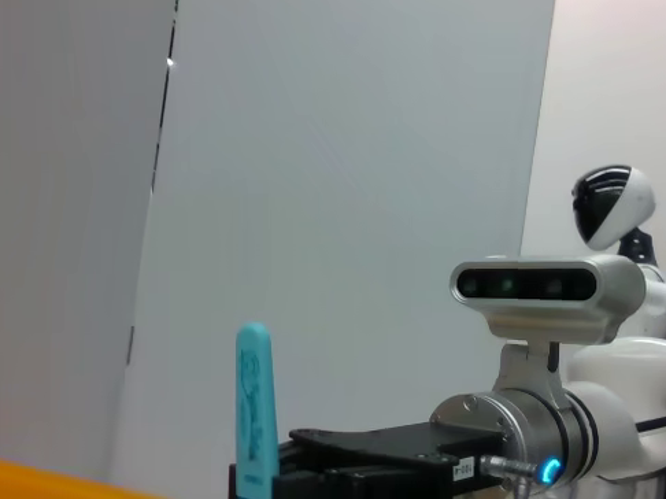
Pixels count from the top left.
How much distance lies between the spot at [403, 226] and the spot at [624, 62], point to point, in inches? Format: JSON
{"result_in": 78.5}
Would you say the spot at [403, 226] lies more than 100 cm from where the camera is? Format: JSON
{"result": false}
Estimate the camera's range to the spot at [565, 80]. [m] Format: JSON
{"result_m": 2.622}
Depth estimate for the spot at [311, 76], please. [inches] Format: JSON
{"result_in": 35.1}
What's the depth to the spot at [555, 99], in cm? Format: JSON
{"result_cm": 261.5}
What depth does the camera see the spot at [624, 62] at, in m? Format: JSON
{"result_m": 2.603}
